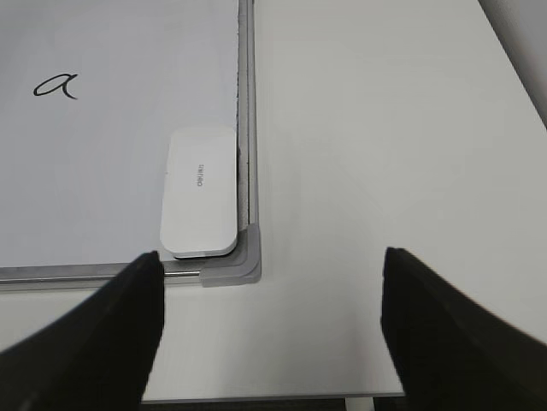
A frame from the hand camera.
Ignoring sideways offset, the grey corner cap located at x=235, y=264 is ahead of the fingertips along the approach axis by 19 cm.
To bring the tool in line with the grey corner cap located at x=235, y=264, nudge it left.
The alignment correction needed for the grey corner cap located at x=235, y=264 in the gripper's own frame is 3 cm to the left and 13 cm down.
